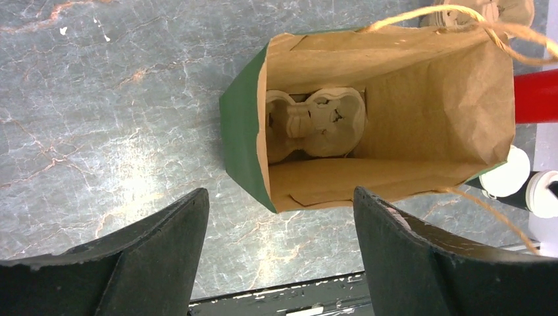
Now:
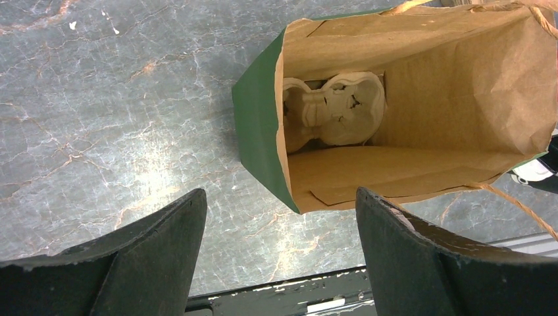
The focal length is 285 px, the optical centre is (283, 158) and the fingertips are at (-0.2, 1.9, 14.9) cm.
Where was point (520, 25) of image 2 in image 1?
[481, 47]
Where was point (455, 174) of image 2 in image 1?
[425, 180]
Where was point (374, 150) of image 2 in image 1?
[355, 161]
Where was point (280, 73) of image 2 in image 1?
[263, 81]
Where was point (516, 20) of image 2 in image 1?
[478, 43]
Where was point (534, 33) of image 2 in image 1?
[494, 55]
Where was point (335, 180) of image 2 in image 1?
[314, 186]
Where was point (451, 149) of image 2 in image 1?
[425, 160]
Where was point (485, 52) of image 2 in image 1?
[453, 71]
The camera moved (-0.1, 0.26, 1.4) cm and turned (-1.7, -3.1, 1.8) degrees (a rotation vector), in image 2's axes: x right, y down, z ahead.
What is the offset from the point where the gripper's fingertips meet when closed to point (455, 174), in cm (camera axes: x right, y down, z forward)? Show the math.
In image 1: (425, 180)
Lens distortion: small
With the camera's turn undone = (425, 180) rotated by (1.7, 3.1, -1.8) degrees = (445, 167)
Disparity in x = 445 - 455 = -10 px
Pixels from centre = 445 - 283 = 162 px
Depth = (focal length * move right - pixels from centre * move ahead) / disparity = (285 * (-0.1) - 162 * 1.4) / (-10) = (-28.5 - 226.8) / (-10) = -255.3 / (-10) = 25.5 cm
Right of the camera = (x - centre x) * depth / focal length = (455 - 283) * 25.5 / 285 = 15.4 cm
Down from the camera = (y - centre y) * depth / focal length = (174 - 158) * 25.5 / 285 = 1.4 cm
Offset = (right, down, depth) - fingertips = (15.4, 1.4, 25.5) - (-0.2, 1.9, 14.9) = (15.6, -0.5, 10.6) cm
Would the fingertips close on that exact spot? no
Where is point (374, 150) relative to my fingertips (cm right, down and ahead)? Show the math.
In image 1: (355, 161)
Lens distortion: small
With the camera's turn undone = (355, 161) rotated by (1.7, 3.1, -1.8) degrees = (372, 150)
Disparity in x = 372 - 374 = -2 px, too small to triangulate
Estimated depth ~ 38.2 cm
Right of the camera = (x - centre x) * depth / focal length = (374 - 283) * 38.2 / 285 = 12.2 cm
Down from the camera = (y - centre y) * depth / focal length = (150 - 158) * 38.2 / 285 = -1.1 cm
Offset = (right, down, depth) - fingertips = (12.2, -1.1, 38.2) - (-0.2, 1.9, 14.9) = (12.4, -3.0, 23.3) cm
Would the fingertips close on that exact spot? no
